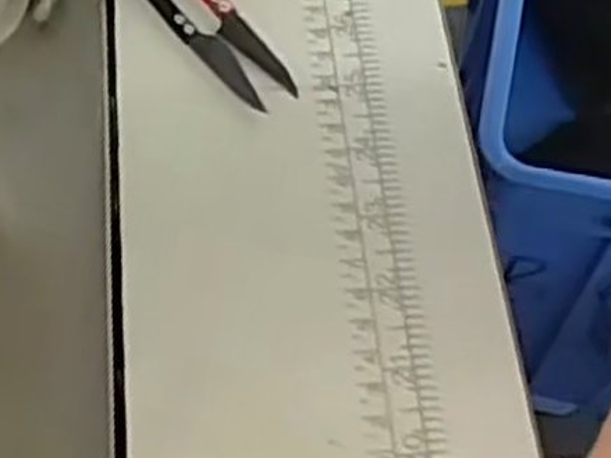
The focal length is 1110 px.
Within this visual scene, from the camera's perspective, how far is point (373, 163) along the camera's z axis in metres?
0.364

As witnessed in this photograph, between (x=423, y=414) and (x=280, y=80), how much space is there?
5.04 inches

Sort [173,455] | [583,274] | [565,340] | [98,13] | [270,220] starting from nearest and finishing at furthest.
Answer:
[173,455] → [270,220] → [98,13] → [583,274] → [565,340]

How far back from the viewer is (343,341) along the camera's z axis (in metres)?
0.330

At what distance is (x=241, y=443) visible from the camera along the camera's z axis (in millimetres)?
313

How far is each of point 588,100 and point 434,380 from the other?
1.015 m

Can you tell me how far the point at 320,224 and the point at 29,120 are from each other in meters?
0.112

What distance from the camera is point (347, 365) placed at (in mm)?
326

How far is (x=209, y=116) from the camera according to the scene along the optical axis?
372mm

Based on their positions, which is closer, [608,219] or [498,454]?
[498,454]

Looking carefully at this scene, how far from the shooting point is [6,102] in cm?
38.6

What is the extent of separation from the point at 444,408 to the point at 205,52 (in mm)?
150

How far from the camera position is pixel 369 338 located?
33.0 centimetres

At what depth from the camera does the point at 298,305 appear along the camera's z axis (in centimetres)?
33.6

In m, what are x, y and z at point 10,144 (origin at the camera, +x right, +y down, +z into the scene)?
(-0.103, -0.030, 0.385)

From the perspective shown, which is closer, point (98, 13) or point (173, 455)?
point (173, 455)

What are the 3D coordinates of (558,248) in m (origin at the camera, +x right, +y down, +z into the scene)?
(0.201, 0.015, 0.888)

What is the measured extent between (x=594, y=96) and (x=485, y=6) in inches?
10.41

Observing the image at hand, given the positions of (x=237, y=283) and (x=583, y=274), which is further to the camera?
(x=583, y=274)

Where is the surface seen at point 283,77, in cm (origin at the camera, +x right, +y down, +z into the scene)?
(-0.8, -5.2, 38.1)

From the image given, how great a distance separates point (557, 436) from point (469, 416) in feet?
2.728

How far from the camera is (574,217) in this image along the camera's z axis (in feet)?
2.744

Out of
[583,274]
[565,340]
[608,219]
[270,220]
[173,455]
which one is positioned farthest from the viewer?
[565,340]
